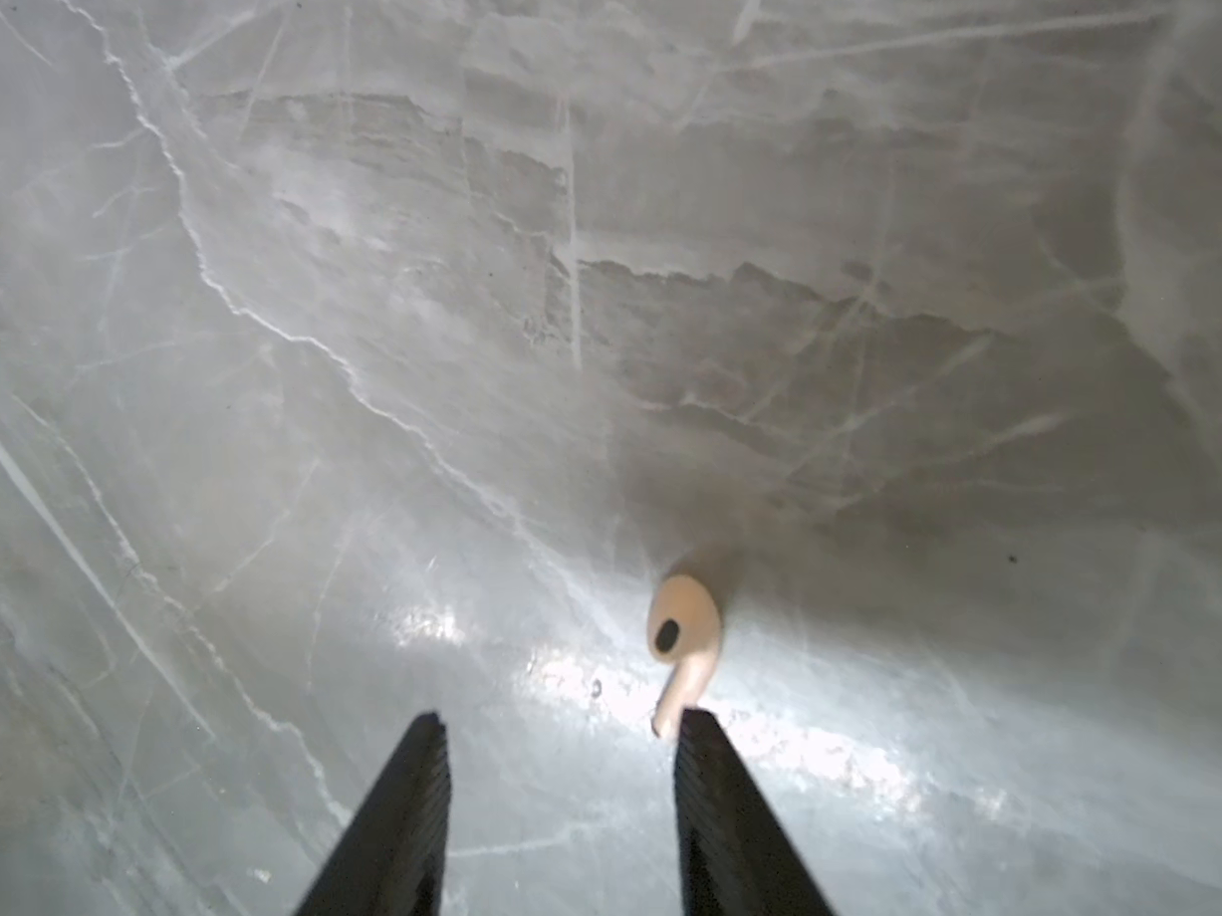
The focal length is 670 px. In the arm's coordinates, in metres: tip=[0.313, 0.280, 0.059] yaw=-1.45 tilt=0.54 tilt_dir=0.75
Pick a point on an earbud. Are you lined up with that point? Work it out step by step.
Earbud: at (682, 624)
Spot straight below the gripper: (628, 623)
Error right in the image ≈ 0.013 m
Error up in the image ≈ 0.004 m
Image right, in the arm's axes = (cos(yaw), sin(yaw)) = (cos(-1.45), sin(-1.45)) = (0.121, -0.993)
Image up, in the arm's axes = (-sin(yaw), cos(yaw)) = (0.993, 0.121)
Move = error right × image right + error up × image up = 0.013 × (0.121, -0.993) + 0.004 × (0.993, 0.121) = (0.006, -0.012) m
New position = tip + move = (0.313, 0.280) + (0.006, -0.012) = (0.319, 0.268) m
Distance to move = √(0.006² + (-0.012)²) = 0.013 m
Lined up (within 0.02 m)? 0.013 < 0.02, so yes
